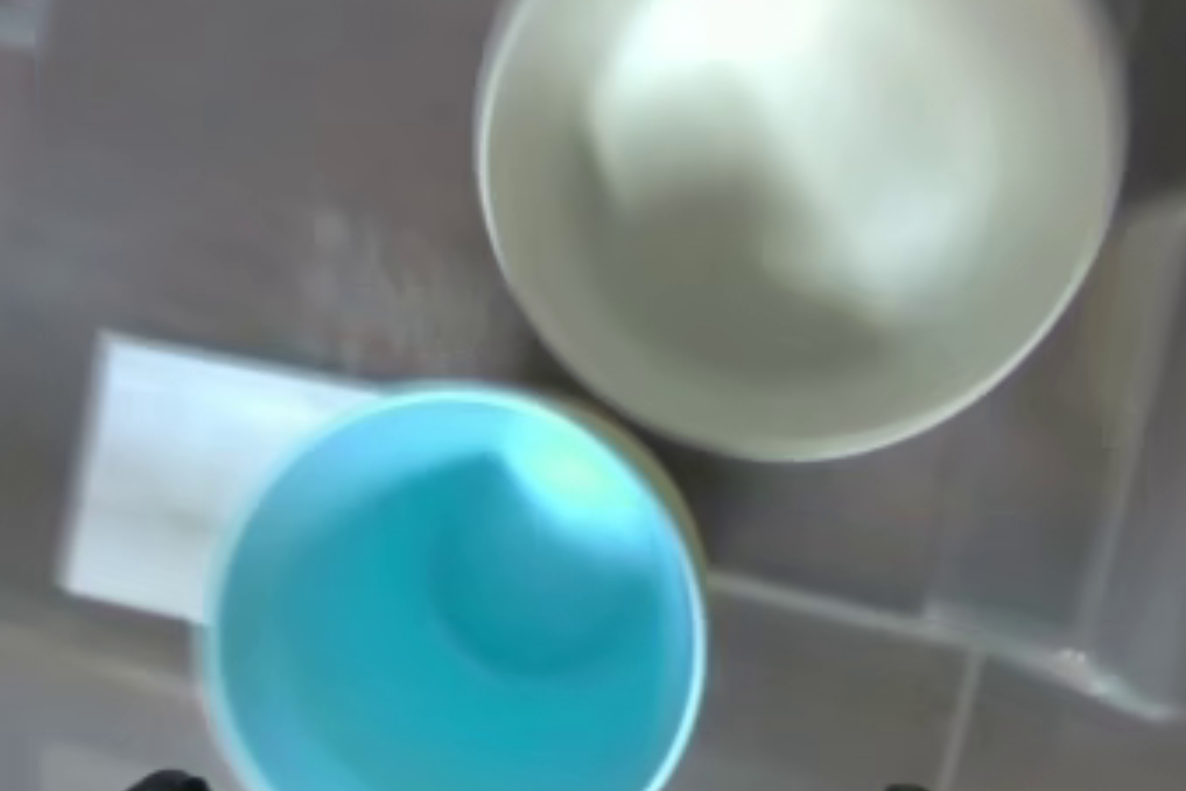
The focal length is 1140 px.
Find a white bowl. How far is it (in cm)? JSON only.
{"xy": [799, 103], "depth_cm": 24.9}
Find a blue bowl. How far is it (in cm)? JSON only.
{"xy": [456, 593], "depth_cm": 28.2}
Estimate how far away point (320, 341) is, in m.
0.30
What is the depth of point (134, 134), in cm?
30.6
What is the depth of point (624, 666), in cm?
27.3
